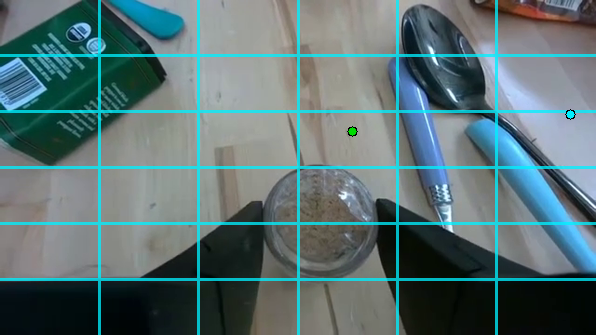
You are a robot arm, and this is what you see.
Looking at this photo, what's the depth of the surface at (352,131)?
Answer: 17.1 cm
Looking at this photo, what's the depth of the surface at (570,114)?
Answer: 17.5 cm
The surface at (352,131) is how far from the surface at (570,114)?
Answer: 12.9 cm
